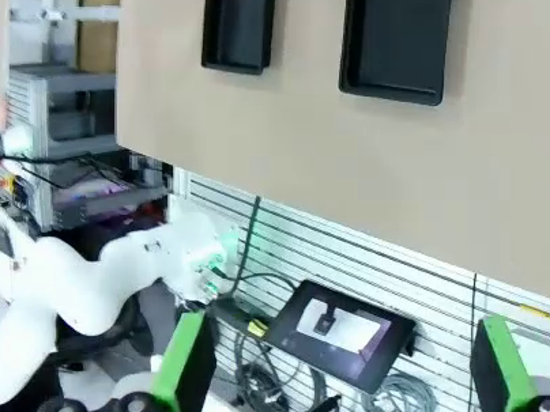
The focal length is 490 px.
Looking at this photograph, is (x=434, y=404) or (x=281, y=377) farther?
(x=281, y=377)

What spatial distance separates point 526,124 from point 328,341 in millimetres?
502

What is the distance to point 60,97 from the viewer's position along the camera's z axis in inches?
96.01

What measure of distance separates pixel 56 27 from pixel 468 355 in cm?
261.9

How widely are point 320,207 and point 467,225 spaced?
8.64 inches

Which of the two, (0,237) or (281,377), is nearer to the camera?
(281,377)

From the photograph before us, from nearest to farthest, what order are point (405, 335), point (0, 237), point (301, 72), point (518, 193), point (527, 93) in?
point (527, 93), point (518, 193), point (301, 72), point (405, 335), point (0, 237)

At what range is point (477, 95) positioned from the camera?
0.503m

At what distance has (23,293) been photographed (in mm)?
802

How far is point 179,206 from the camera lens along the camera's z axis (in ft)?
3.735

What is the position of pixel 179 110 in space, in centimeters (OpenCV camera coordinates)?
(-17.6, -17.1, 86.2)

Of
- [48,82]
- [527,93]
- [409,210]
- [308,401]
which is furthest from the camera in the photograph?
[48,82]

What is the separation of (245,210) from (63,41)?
2102mm

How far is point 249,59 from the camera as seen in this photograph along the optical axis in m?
0.718

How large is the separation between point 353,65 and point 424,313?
1.394 ft

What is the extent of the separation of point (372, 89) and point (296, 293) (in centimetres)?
46.9

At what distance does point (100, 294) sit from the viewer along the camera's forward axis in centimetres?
81.8

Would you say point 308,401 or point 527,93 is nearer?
point 527,93

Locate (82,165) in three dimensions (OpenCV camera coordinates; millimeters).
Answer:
(-946, -192, 2256)

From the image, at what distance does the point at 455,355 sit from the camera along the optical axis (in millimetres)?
743

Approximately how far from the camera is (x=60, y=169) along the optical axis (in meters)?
2.042

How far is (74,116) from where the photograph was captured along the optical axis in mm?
2471

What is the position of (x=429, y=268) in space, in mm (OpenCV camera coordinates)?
(243, 101, 740)
